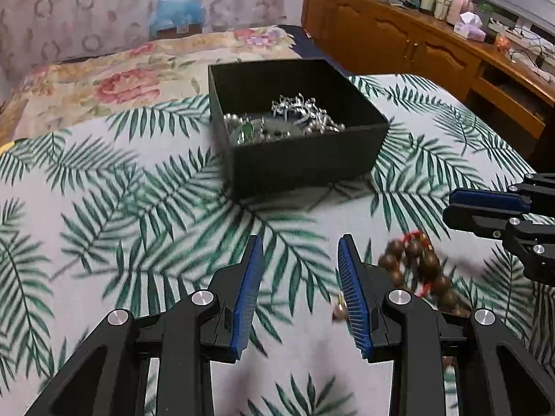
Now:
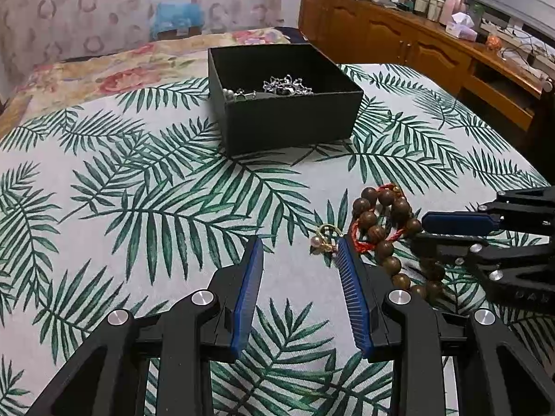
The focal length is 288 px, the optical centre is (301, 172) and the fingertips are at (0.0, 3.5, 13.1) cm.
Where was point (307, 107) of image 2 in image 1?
[326, 145]
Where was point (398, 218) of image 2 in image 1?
[426, 272]
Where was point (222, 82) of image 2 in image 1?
[223, 107]
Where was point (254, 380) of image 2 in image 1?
out of view
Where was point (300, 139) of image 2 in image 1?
[316, 176]
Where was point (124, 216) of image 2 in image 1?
[121, 276]
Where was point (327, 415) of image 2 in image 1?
out of view
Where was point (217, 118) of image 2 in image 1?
[221, 149]
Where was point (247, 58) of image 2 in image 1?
[251, 78]
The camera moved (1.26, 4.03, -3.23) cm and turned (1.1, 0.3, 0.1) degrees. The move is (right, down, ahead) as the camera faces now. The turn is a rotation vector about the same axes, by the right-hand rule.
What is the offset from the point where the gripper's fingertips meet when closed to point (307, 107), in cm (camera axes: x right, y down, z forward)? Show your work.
In image 1: (326, 145)
Lens distortion: small
Corrected for the turn = (326, 145) rotated by (-1.1, -0.3, -0.1) degrees = (324, 151)
Parallax in y = 151 - 107 = 44 px
Pixels from centre = 151 - 172 = -21 px
Depth = (focal length * move down - pixels from centre * move ahead) / parallax = (288 * 4.03 - (-21) * (-3.23)) / 44 = (1160.64 - 67.83) / 44 = 1092.81 / 44 = 24.8 cm
Right of the camera = (x - centre x) * depth / focal length = (307 - 301) * 24.8 / 288 = 0.5 cm
Down from the camera = (y - centre y) * depth / focal length = (107 - 172) * 24.8 / 288 = -5.6 cm
Offset = (right, down, depth) - fingertips = (0.5, -5.6, 24.8) - (0.0, 3.5, 13.1) = (0.5, -9.1, 11.7) cm
Between the fingers? no
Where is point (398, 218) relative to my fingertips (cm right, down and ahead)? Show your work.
In image 1: (426, 272)
Lens distortion: too large to triangulate
Depth by eye: about 21.4 cm
Right of the camera: about 7.6 cm
Down from the camera: about 3.6 cm
Offset = (right, down, depth) - fingertips = (7.6, 3.6, 21.4) - (0.0, 3.5, 13.1) = (7.6, 0.1, 8.3) cm
Between the fingers? no
